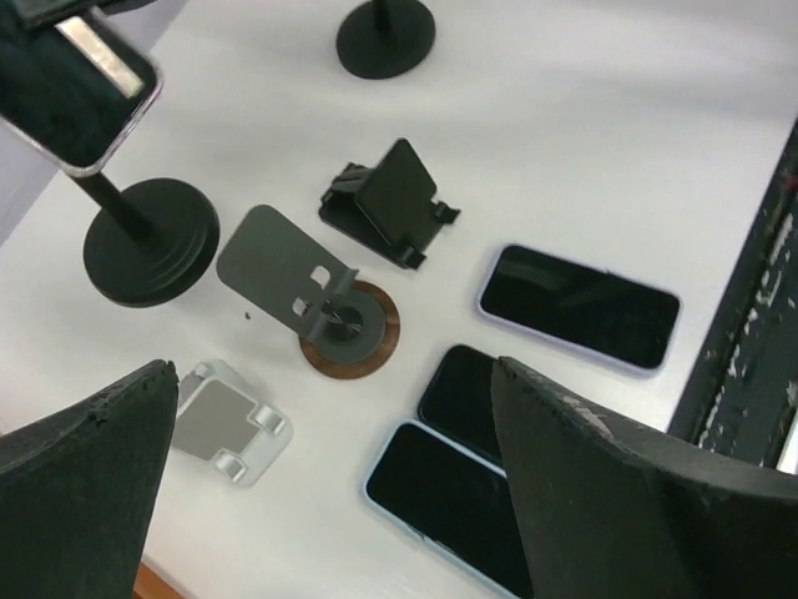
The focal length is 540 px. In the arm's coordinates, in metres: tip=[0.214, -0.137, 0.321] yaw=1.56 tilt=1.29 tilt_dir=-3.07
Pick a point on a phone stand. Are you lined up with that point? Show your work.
Phone stand: at (379, 206)
Spot straight below the gripper: (438, 468)
Gap right in the image ≈ -0.026 m
Gap up in the image ≈ 0.200 m
Image right, in the arm's axes = (cos(yaw), sin(yaw)) = (cos(1.56), sin(1.56)) = (0.011, 1.000)
Image up, in the arm's axes = (-sin(yaw), cos(yaw)) = (-1.000, 0.011)
Move = gap right × image right + gap up × image up = -0.026 × (0.011, 1.000) + 0.200 × (-1.000, 0.011) = (-0.200, -0.024) m
Target = tip + move = (0.214, -0.137) + (-0.200, -0.024) = (0.014, -0.161) m
Length of the move = √((-0.200)² + (-0.024)²) = 0.201 m
Lined up (within 0.02 m)? 0.201 ≥ 0.02, so no
